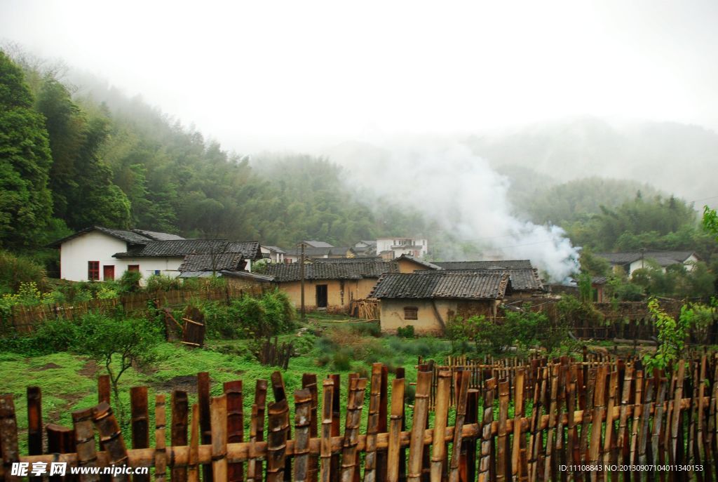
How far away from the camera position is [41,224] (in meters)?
27.5

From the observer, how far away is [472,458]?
4031mm

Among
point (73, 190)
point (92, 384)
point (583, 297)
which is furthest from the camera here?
point (73, 190)

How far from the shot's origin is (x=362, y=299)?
100 ft

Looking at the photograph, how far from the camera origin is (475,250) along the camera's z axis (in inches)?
2758

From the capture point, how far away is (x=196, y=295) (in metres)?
21.2

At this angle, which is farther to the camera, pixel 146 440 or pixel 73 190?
pixel 73 190

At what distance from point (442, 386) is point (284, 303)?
801 inches

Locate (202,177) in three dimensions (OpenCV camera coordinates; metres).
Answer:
(-17.78, -7.16, 58.31)

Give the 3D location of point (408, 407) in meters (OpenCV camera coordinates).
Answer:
(0.87, 2.92, 8.99)

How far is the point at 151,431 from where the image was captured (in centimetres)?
760

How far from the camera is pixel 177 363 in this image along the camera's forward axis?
13203 millimetres

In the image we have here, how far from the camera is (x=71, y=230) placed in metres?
33.2

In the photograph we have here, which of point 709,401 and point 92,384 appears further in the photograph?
point 92,384

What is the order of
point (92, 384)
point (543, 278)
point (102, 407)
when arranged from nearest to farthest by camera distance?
point (102, 407)
point (92, 384)
point (543, 278)

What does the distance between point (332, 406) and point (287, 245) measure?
69.2m

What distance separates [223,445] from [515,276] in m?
29.8

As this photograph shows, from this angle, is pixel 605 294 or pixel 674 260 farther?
pixel 674 260

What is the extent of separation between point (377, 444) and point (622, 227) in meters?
62.5

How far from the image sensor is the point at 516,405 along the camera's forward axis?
4074 millimetres

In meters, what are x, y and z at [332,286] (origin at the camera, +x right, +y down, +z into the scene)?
(-1.71, 2.89, 32.62)

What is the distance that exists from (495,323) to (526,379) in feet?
35.1

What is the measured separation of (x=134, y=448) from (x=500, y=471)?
275cm
